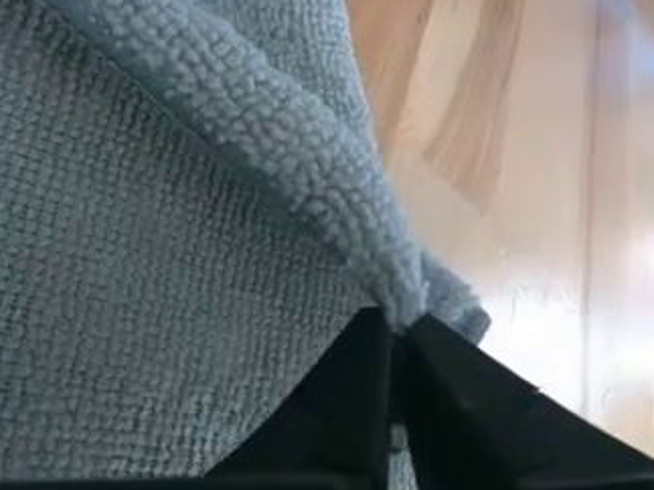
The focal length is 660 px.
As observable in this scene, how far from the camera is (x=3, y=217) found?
0.10 meters

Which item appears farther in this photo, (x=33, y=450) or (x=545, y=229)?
(x=545, y=229)

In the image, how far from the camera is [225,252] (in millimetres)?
117

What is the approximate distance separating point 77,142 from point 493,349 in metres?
0.11

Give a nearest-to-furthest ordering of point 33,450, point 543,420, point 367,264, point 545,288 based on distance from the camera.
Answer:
point 543,420 < point 33,450 < point 367,264 < point 545,288

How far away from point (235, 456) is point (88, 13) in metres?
0.08

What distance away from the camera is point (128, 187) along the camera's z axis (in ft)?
0.36

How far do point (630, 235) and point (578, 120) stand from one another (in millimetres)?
50

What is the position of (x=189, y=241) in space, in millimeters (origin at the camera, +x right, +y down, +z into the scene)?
(-23, -1, 114)

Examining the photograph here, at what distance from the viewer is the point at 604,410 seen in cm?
20.5

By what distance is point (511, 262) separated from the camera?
0.19m

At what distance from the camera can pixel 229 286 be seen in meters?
0.12

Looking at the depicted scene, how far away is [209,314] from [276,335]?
14mm

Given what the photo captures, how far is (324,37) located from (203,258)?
0.06 metres

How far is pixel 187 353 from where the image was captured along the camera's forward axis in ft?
0.36

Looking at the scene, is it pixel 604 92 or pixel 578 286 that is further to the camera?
pixel 604 92

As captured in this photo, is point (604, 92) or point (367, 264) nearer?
point (367, 264)

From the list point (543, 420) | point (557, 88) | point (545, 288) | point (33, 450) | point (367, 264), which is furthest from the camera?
point (557, 88)

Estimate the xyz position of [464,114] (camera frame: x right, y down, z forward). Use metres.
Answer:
(0.040, -0.037, 0.187)

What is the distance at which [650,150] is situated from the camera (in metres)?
0.29

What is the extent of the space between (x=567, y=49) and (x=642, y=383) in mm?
128

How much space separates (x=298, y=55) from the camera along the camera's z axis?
0.14 m

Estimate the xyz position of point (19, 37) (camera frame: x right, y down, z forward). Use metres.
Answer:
(-0.048, -0.032, 0.102)
